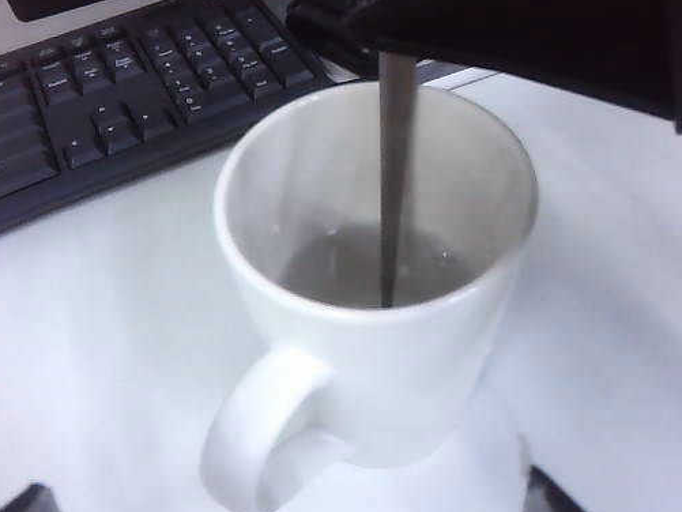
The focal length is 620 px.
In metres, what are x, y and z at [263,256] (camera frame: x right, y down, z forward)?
(-0.024, 0.000, 0.192)

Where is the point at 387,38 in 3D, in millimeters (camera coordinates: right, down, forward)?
(12, -56, 160)

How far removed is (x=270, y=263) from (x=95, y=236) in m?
0.159

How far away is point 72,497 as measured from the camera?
23.9 cm

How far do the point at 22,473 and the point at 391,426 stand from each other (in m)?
0.154

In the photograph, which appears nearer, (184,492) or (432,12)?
(432,12)

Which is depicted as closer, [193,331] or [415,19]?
[415,19]

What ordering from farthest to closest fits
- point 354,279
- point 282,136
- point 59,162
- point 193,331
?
point 59,162
point 193,331
point 354,279
point 282,136

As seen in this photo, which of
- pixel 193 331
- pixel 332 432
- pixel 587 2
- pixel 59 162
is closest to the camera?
pixel 587 2

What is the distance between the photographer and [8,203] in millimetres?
307

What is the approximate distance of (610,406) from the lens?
246 millimetres

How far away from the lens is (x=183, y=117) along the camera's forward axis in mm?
333

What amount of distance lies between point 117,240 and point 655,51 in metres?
0.259

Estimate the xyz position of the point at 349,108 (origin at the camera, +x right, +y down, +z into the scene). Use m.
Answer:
(0.002, -0.044, 0.185)

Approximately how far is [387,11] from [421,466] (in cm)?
16.5

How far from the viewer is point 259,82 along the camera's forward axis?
34.4 centimetres

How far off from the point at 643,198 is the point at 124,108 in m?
0.277

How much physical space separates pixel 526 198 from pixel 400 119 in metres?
0.041

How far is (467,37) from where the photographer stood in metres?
0.153

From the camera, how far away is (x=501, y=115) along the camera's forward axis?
35.5 centimetres

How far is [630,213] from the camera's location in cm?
30.5

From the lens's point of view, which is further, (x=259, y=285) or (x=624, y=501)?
(x=624, y=501)

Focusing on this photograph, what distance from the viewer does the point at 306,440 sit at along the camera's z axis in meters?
0.212
